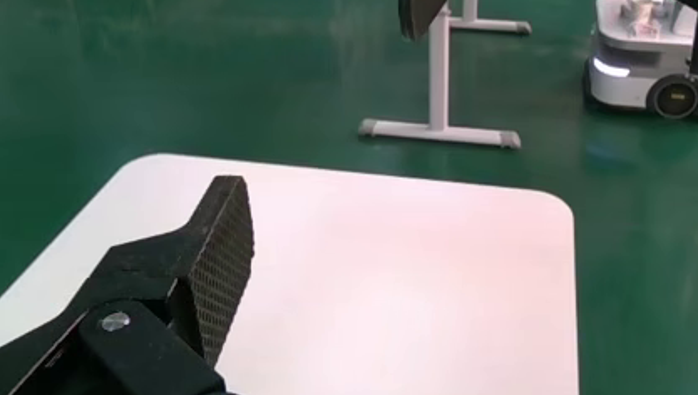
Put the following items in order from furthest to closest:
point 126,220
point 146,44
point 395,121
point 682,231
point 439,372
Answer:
1. point 146,44
2. point 395,121
3. point 682,231
4. point 126,220
5. point 439,372

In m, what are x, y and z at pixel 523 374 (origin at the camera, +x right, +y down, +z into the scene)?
(0.162, 0.163, 0.669)

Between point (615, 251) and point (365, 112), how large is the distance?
3.420 ft

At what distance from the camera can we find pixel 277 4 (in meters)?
3.399

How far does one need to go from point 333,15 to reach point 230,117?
36.14 inches

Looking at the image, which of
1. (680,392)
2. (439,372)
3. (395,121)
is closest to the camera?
(439,372)

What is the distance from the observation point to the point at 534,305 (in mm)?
737

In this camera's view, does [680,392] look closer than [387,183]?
No

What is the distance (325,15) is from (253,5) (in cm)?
35.9

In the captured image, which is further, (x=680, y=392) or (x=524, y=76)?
(x=524, y=76)

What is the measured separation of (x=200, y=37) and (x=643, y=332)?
2.214 meters

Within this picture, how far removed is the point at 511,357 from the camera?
68.7 cm

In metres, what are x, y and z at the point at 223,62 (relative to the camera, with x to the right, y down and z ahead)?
(-0.487, -0.536, 2.933)

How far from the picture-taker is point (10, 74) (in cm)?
293.6

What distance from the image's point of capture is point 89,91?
2.796 meters

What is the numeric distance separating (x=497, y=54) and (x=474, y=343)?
230.7cm

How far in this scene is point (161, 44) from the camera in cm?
308.6

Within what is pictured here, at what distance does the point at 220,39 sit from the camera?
122.25 inches

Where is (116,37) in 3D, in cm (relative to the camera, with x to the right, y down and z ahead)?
(-96.6, -67.7, 316.1)

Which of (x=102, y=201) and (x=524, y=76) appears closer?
(x=102, y=201)

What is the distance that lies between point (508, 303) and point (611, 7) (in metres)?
1.847

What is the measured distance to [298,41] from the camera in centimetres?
307.7

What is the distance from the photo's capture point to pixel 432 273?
2.573 ft
